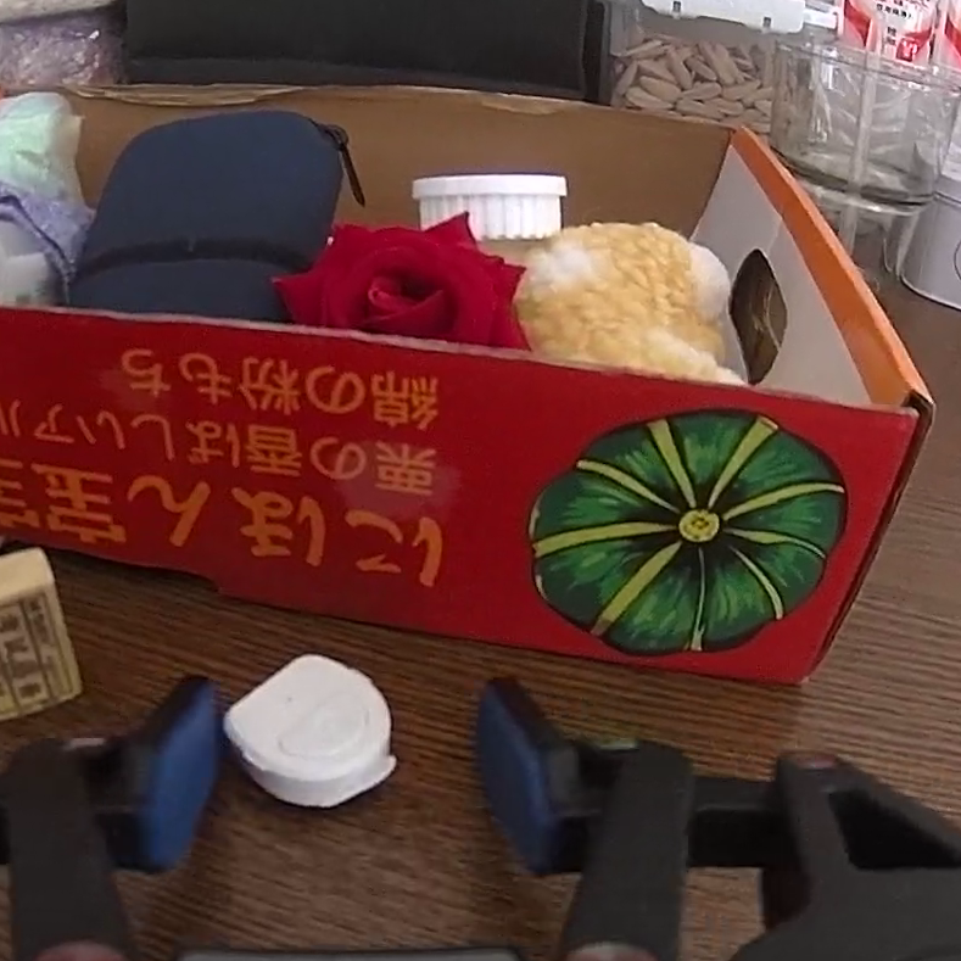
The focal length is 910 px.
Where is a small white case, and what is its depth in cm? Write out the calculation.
Position in the image: (311, 736)
Edge pixels: (254, 782), (380, 690)
Size in the image = √((380 − 254)² + (782 − 690)²) = 156 px
True size ≈ 2.9 cm
Distance from the camera = focal length × true size / size in the image = 910 × 2.9 / 156 = 16.9 cm
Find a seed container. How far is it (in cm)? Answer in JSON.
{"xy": [694, 54], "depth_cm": 37.5}
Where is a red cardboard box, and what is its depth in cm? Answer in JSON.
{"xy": [104, 462], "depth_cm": 18.4}
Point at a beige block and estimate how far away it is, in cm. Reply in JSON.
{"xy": [12, 638], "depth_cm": 16.4}
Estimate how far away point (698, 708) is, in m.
0.176
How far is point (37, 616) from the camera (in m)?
0.164
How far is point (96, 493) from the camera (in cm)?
19.0
